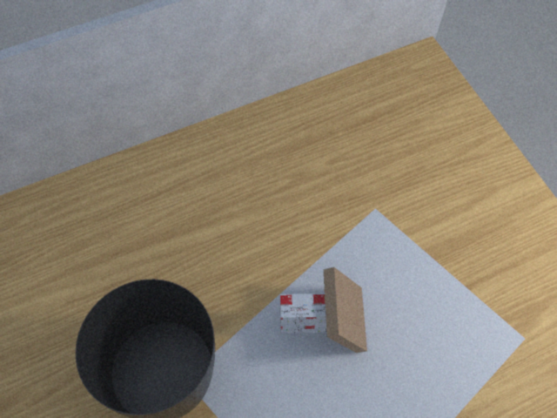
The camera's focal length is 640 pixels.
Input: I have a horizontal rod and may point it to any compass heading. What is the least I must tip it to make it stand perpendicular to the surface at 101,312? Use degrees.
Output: 4 deg
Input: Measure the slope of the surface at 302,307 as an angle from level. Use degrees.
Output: 0 deg
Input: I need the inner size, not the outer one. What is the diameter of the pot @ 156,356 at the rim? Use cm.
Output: 21.5 centimeters
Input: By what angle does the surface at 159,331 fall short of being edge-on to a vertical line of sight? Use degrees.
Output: 90 deg
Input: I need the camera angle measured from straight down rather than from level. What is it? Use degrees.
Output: 28 deg
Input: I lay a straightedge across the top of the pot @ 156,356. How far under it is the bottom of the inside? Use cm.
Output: 16.9 centimeters
